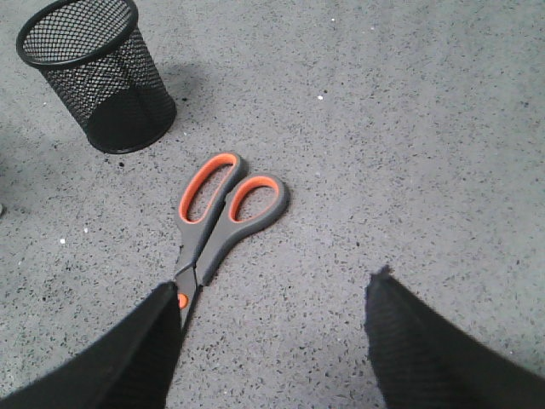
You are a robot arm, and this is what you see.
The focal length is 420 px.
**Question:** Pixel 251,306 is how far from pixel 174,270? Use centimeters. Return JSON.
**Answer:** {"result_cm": 6.0}

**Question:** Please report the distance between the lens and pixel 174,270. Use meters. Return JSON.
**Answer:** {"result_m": 0.282}

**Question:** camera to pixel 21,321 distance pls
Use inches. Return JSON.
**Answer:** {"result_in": 11.1}

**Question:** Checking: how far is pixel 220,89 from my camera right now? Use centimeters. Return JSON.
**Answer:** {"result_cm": 38.8}

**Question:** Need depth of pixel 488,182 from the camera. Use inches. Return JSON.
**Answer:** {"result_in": 11.3}

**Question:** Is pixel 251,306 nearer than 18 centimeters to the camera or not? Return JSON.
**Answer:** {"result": false}

